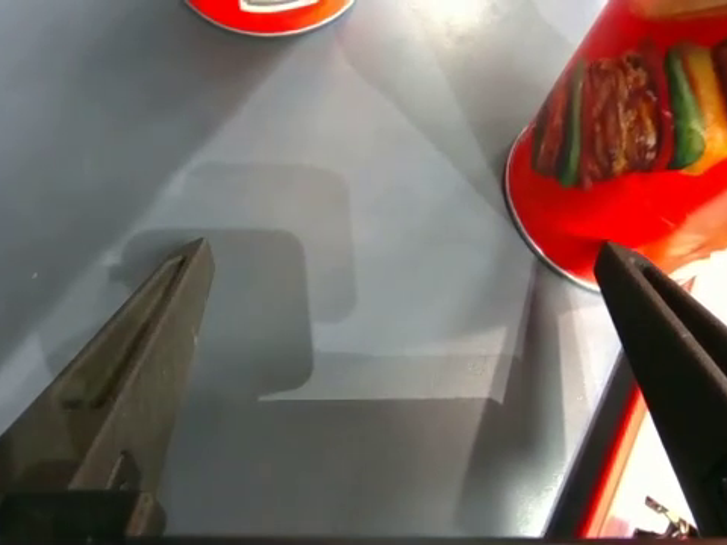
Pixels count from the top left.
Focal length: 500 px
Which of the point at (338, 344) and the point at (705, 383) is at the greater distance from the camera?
point at (338, 344)
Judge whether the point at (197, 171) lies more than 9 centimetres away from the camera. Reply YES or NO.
YES
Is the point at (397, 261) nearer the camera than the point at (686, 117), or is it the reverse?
point at (686, 117)
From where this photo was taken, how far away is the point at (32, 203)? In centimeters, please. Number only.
15.3
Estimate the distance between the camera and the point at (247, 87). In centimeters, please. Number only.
17.3
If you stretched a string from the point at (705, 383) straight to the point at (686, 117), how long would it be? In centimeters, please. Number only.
5.1
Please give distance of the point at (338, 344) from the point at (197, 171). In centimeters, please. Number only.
7.2
